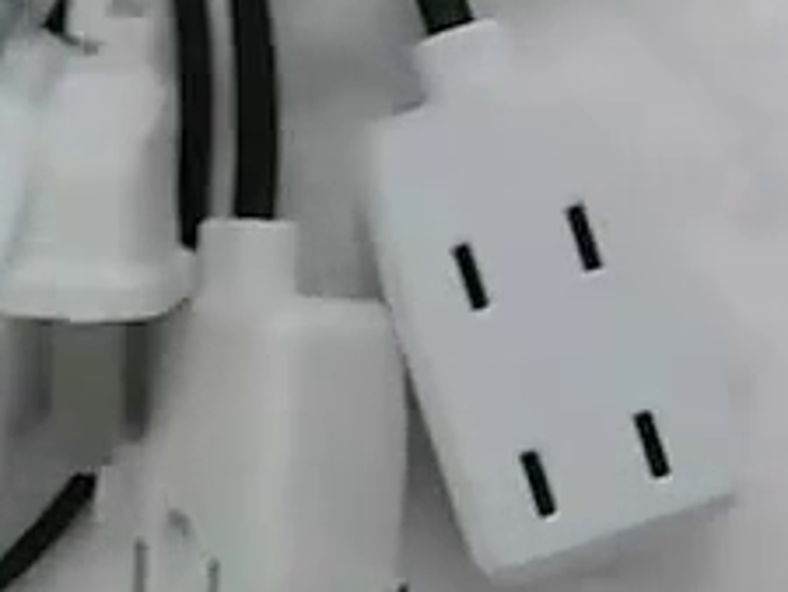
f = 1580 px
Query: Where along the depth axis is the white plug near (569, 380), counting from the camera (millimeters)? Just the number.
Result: 170
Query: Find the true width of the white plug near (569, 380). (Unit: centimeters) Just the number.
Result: 2.8
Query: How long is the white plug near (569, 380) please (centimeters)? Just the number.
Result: 5.8
